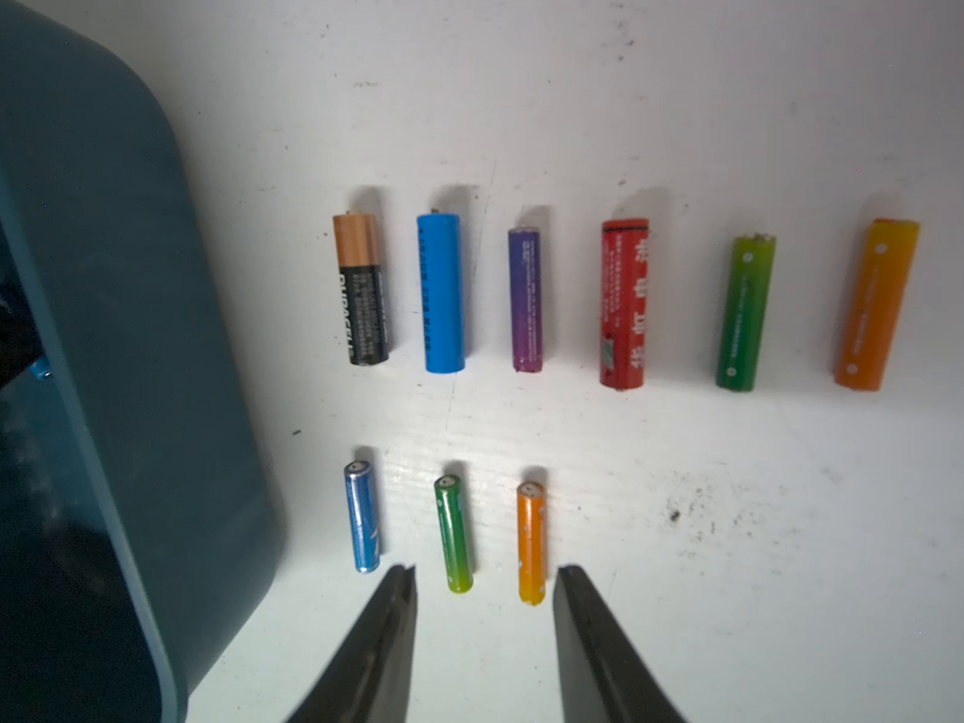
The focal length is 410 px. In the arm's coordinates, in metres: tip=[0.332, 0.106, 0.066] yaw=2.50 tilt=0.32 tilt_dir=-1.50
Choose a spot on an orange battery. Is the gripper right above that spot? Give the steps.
Orange battery: pixel (890, 246)
Where the gripper would land: (511, 464)
Error right in the image ~ 0.100 m
Error up in the image ~ 0.073 m
Image right, in the arm's axes = (cos(yaw), sin(yaw)) = (cos(2.50), sin(2.50)) = (-0.801, 0.598)
Image up, in the arm's axes = (-sin(yaw), cos(yaw)) = (-0.598, -0.801)
Move = error right * image right + error up * image up = 0.100 * (-0.801, 0.598) + 0.073 * (-0.598, -0.801) = (-0.124, 0.001) m
New position = tip + move = (0.332, 0.106) + (-0.124, 0.001) = (0.208, 0.107) m
Distance to move = sqrt((-0.124)**2 + 0.001**2) = 0.124 m
Lined up (within 0.02 m)? 0.124 >= 0.02, so no
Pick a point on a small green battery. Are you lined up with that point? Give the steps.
Small green battery: pixel (752, 259)
Where the gripper would land: (511, 464)
Error right in the image ~ 0.067 m
Error up in the image ~ 0.070 m
Image right, in the arm's axes = (cos(yaw), sin(yaw)) = (cos(2.50), sin(2.50)) = (-0.801, 0.598)
Image up, in the arm's axes = (-sin(yaw), cos(yaw)) = (-0.598, -0.801)
Move = error right * image right + error up * image up = 0.067 * (-0.801, 0.598) + 0.070 * (-0.598, -0.801) = (-0.096, -0.016) m
New position = tip + move = (0.332, 0.106) + (-0.096, -0.016) = (0.236, 0.090) m
Distance to move = sqrt((-0.096)**2 + (-0.016)**2) = 0.097 m
Lined up (within 0.02 m)? 0.097 >= 0.02, so no
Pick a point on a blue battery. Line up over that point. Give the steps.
Blue battery: pixel (439, 228)
Where the gripper would land: (511, 464)
Error right in the image ~ -0.023 m
Error up in the image ~ 0.078 m
Image right, in the arm's axes = (cos(yaw), sin(yaw)) = (cos(2.50), sin(2.50)) = (-0.801, 0.598)
Image up, in the arm's axes = (-sin(yaw), cos(yaw)) = (-0.598, -0.801)
Move = error right * image right + error up * image up = -0.023 * (-0.801, 0.598) + 0.078 * (-0.598, -0.801) = (-0.028, -0.076) m
New position = tip + move = (0.332, 0.106) + (-0.028, -0.076) = (0.304, 0.030) m
Distance to move = sqrt((-0.028)**2 + (-0.076)**2) = 0.081 m
Lined up to begin with (within 0.02 m)? 0.081 >= 0.02, so no
